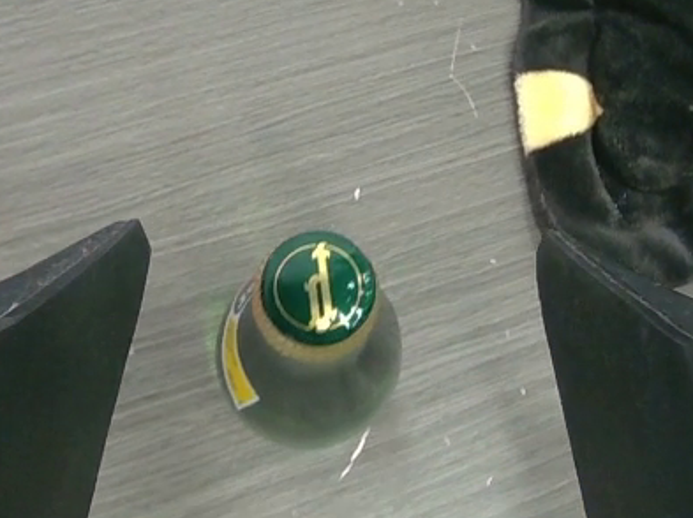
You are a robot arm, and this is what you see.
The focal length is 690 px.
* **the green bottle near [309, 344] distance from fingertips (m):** 0.023
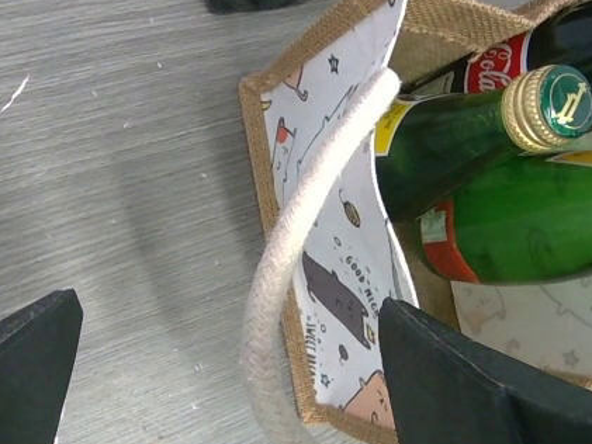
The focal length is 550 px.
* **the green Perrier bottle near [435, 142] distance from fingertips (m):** 0.124
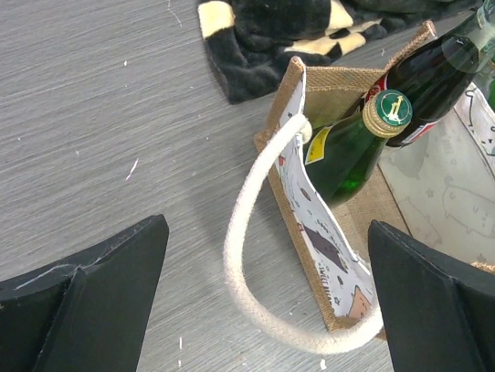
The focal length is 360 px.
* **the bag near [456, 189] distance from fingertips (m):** 0.246
